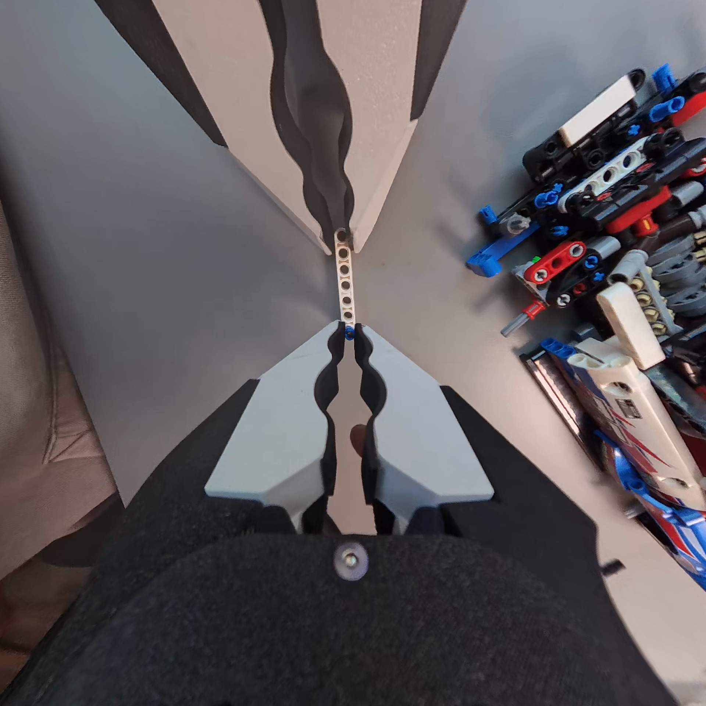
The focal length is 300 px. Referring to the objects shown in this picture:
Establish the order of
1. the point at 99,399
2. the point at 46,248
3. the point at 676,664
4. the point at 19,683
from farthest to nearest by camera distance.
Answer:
the point at 19,683 → the point at 676,664 → the point at 99,399 → the point at 46,248

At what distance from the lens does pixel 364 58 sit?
78 millimetres

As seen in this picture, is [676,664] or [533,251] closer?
[533,251]

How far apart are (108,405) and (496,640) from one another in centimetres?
23.5

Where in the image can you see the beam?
[345,282]

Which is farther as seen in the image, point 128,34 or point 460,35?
point 460,35

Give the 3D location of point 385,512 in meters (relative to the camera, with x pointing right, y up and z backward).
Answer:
(0.023, -0.110, -0.205)

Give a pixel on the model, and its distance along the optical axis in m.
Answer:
(611, 248), 0.124 m

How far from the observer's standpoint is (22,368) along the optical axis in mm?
156

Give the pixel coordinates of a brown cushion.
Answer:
(30, 343)

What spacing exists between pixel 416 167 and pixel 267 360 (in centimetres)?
12.9

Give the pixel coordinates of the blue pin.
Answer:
(349, 332)

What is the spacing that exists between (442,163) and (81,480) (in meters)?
0.302

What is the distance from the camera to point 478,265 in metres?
0.135

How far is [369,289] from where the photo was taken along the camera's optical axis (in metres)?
0.162

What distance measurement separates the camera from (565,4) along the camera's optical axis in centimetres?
11.9

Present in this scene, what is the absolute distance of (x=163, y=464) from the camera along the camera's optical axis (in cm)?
6.9

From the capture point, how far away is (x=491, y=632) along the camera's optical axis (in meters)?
0.042

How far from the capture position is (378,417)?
0.082 metres

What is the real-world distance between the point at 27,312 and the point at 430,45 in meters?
0.219

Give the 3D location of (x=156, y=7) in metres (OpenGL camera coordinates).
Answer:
(-0.047, 0.082, -0.070)
